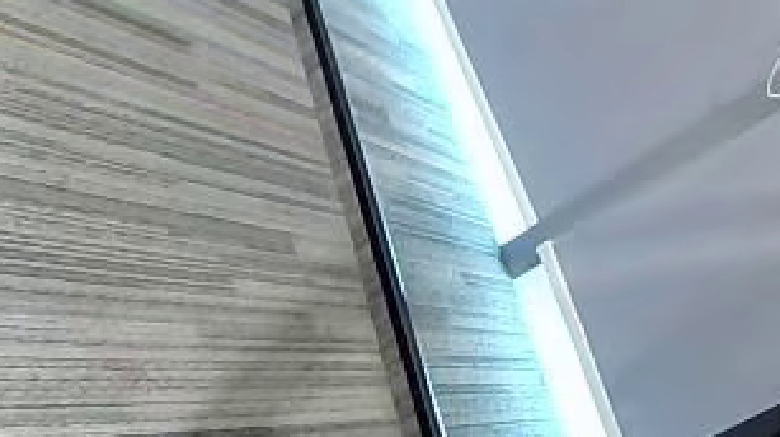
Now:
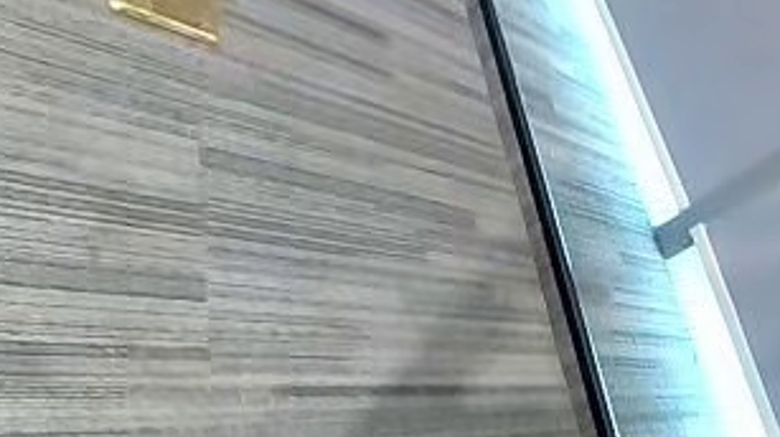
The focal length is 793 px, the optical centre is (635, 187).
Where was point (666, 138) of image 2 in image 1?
[511, 155]
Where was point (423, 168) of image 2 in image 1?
[231, 188]
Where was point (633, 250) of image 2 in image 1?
[477, 270]
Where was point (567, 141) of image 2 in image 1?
[404, 156]
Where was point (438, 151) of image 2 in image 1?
[251, 168]
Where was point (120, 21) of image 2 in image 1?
out of view
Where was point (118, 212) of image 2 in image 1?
out of view
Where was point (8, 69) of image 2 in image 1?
out of view
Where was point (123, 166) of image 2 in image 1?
out of view
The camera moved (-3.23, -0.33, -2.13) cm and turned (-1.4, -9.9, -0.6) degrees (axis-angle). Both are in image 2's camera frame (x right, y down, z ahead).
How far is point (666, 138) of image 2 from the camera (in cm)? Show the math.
In image 1: (511, 155)
Lens distortion: small
Without the rotation = (511, 155) rotated by (1.4, 9.9, 0.6) degrees = (649, 135)
Disparity in x = 649 - 666 = -17 px
Pixels from centre = 649 - 635 = 14 px
Depth = (focal length * move right - pixels from centre * move ahead) / disparity = (793 * (-3.23) - 14 * (-2.13)) / (-17) = (-2561.39 - (-29.82)) / (-17) = -2531.57 / (-17) = 148.9 cm
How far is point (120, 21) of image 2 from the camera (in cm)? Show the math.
In image 1: out of view, so can't triangulate
Depth by eye: about 80.4 cm
